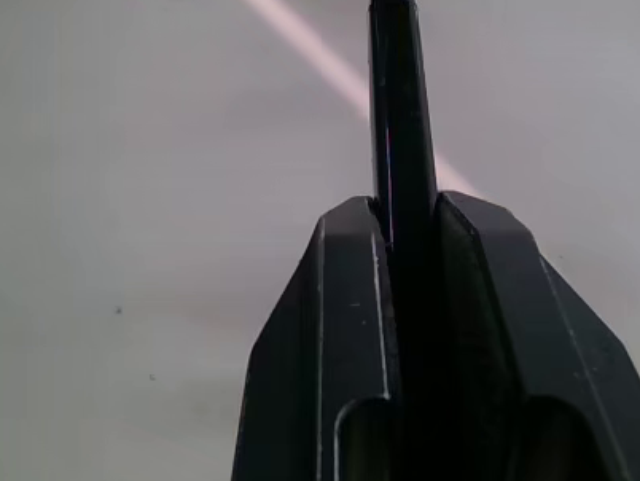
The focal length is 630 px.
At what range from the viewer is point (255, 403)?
0.207 ft

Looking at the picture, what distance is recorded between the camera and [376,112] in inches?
4.00

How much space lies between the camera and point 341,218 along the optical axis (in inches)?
3.37

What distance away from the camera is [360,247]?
7.6cm

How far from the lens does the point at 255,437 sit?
0.199ft

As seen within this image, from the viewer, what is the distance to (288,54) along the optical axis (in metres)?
0.250

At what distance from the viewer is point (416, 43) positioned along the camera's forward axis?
10.8cm
